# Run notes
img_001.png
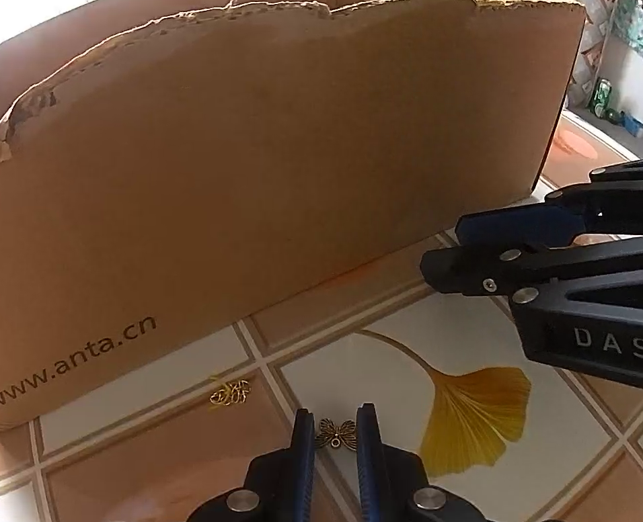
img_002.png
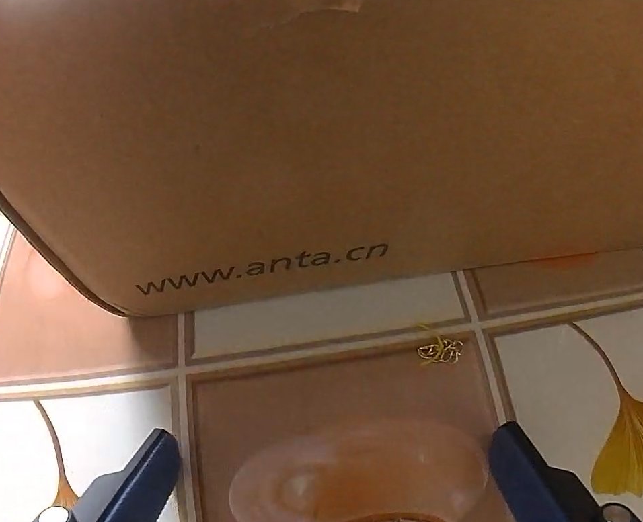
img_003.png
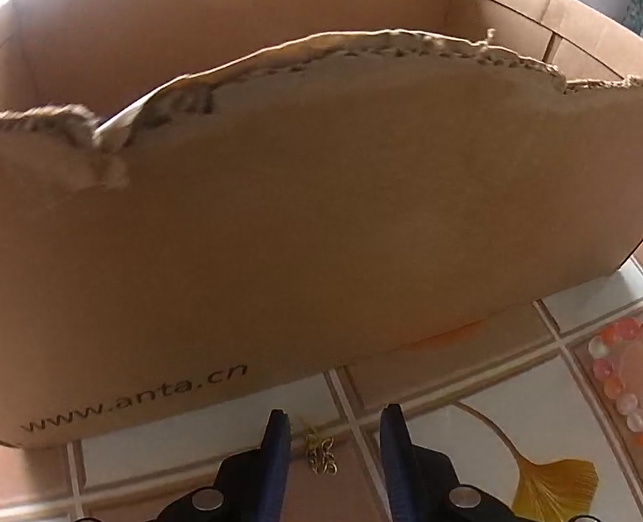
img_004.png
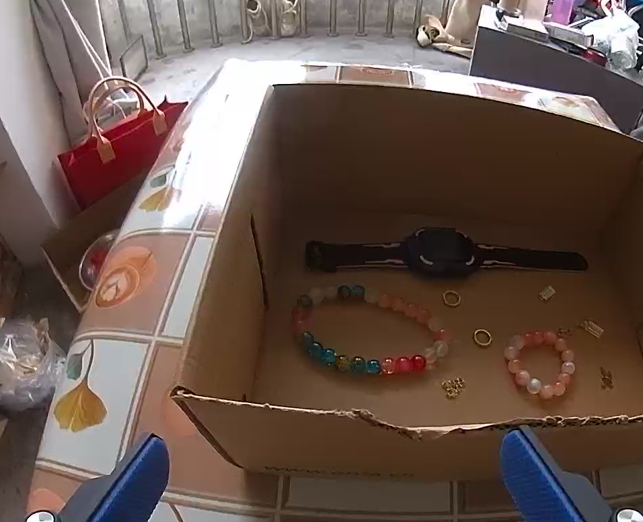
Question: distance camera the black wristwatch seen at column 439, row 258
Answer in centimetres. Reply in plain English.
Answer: From the viewpoint of this photo, the black wristwatch seen at column 439, row 258 is 28.4 cm away.

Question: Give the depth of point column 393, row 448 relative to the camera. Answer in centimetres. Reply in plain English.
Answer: Seen from the camera, point column 393, row 448 lies at a depth of 13.7 cm.

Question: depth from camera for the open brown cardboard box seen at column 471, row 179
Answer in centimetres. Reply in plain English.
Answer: Looking through the camera, the open brown cardboard box seen at column 471, row 179 is about 30.0 cm away.

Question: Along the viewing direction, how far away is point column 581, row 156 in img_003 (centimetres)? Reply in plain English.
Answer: The distance between the lens and point column 581, row 156 in img_003 is 9.0 cm.

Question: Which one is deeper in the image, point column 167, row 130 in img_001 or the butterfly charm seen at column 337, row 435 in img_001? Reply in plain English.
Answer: When the butterfly charm seen at column 337, row 435 in img_001 and point column 167, row 130 in img_001 are compared by camera distance, the farther is the butterfly charm seen at column 337, row 435 in img_001.

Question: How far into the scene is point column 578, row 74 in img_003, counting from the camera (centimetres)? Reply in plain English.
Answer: Judging by eye, point column 578, row 74 in img_003 is 17.8 cm from the camera.

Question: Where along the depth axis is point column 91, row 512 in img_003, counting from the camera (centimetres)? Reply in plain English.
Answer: Point column 91, row 512 in img_003 is at a depth of 9.8 cm.

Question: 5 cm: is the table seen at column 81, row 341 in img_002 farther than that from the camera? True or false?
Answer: True

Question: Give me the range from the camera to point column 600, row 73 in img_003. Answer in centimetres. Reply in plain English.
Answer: The camera is separated from point column 600, row 73 in img_003 by 16.4 cm.

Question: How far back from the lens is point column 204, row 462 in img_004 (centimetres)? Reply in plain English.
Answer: The depth of point column 204, row 462 in img_004 is 20.6 cm.

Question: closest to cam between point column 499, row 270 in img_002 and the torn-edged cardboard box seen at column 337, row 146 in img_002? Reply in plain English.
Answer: The nearer to the camera, of point column 499, row 270 in img_002 and the torn-edged cardboard box seen at column 337, row 146 in img_002, is the torn-edged cardboard box seen at column 337, row 146 in img_002.

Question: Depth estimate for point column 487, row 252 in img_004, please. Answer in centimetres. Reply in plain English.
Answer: Point column 487, row 252 in img_004 lies at roughly 29.9 cm from the camera.

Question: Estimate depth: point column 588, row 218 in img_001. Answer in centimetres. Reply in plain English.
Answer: The camera is separated from point column 588, row 218 in img_001 by 12.9 cm.

